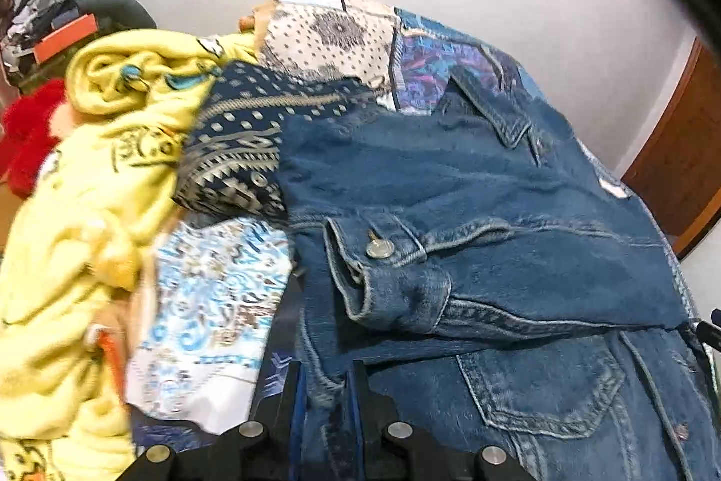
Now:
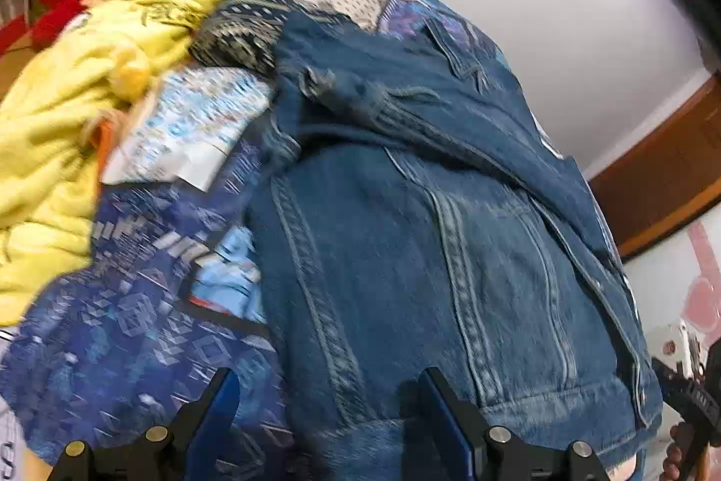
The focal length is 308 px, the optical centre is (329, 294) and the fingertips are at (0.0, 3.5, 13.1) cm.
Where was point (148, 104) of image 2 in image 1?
[146, 297]
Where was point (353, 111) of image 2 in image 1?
[409, 327]
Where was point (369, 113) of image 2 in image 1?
[431, 324]
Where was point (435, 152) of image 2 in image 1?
[517, 341]
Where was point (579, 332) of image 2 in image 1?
out of view
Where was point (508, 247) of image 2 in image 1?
out of view
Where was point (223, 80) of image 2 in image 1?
[227, 246]
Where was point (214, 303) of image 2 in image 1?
out of view
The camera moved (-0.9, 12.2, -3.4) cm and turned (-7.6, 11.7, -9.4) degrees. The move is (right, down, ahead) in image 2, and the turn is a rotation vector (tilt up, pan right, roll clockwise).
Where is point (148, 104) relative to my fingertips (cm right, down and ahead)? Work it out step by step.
Match in image 1: (146, 297)
Lens distortion: too large to triangulate
Depth ~ 19.7 cm
Right of the camera ~ -16.0 cm
Down from the camera ~ -16.8 cm
From the fingertips = (right, down, depth) - fingertips = (-16.0, -16.8, 19.7) - (0.0, 3.5, 13.1) = (-16.0, -20.3, 6.6) cm
Between the fingers? no
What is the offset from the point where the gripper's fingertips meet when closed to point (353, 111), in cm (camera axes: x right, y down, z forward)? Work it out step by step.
Match in image 1: (409, 327)
Lens distortion: too large to triangulate
Depth ~ 18.5 cm
Right of the camera ~ 1.6 cm
Down from the camera ~ -12.7 cm
From the fingertips = (right, down, depth) - fingertips = (1.6, -12.7, 18.5) - (0.0, 3.5, 13.1) = (1.6, -16.2, 5.4) cm
Between the fingers? no
